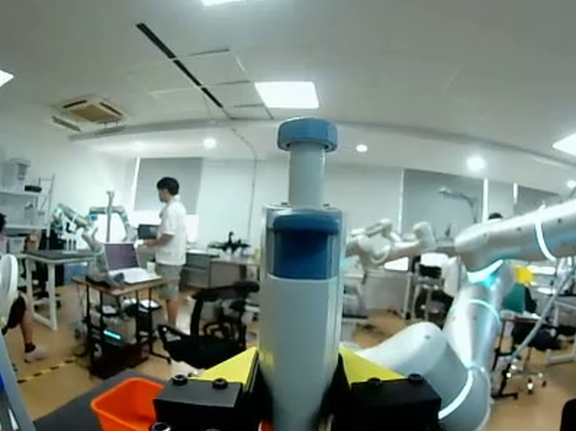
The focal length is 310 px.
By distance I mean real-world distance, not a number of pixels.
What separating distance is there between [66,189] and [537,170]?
7746 millimetres

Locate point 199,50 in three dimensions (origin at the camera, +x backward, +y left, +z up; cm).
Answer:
(-227.4, 74.9, 141.4)

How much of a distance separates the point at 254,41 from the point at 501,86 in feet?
7.079

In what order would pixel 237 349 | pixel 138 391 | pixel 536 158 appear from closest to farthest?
pixel 138 391, pixel 237 349, pixel 536 158

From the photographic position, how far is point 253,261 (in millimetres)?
4279

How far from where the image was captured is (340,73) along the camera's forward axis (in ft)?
8.379

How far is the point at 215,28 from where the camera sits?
197.0 cm

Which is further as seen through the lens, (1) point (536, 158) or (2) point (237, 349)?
(1) point (536, 158)

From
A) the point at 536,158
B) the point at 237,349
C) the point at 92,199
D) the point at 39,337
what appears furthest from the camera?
the point at 92,199

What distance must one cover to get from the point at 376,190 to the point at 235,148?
245.0 cm

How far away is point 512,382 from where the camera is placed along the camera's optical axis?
1927 mm

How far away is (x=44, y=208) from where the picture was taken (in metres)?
3.747

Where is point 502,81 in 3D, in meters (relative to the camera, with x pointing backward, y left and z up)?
(-2.017, -1.839, 1.205)

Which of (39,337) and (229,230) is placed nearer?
(39,337)

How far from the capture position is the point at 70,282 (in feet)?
13.398

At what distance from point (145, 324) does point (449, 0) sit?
350.1 cm

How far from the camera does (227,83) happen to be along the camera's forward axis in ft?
9.530

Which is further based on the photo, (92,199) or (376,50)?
(92,199)

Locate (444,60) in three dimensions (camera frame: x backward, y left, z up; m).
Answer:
(-2.008, -1.229, 1.266)

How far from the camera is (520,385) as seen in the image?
1.844 metres

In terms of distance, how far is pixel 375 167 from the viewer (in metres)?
5.153

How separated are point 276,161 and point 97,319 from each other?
3.934 metres

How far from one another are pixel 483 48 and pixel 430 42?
0.422 m
